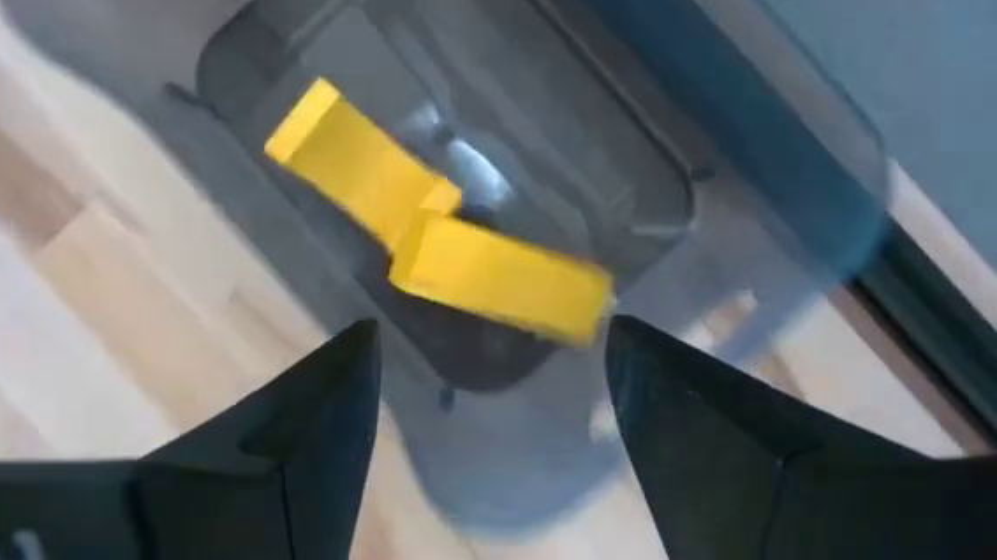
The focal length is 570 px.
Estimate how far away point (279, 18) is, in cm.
21.3
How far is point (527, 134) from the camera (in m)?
0.209
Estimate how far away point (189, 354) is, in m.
0.217
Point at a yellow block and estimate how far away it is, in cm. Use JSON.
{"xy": [330, 145], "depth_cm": 18.1}
